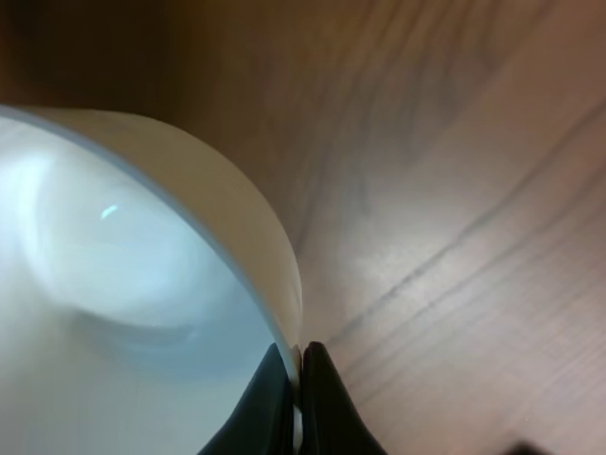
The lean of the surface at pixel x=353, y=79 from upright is 90 deg.
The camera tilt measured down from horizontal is 63 deg.
